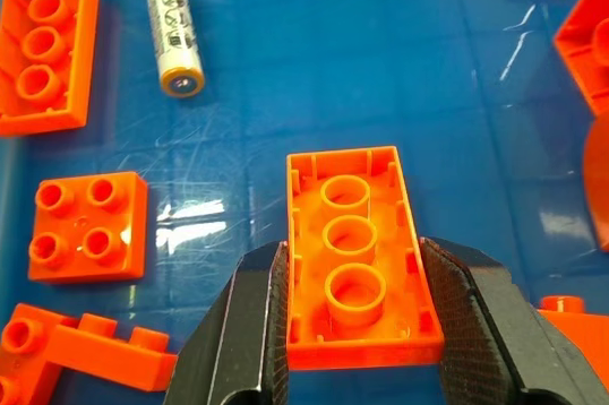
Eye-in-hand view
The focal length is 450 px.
Prompt: Ignore everything else; how wide is the upside-down orange brick @ 358,258 in mm?
Response: 29 mm.

Prompt: How far away does the upside-down orange brick @ 358,258 sit from the point where this was shot in mm?
Response: 96 mm.

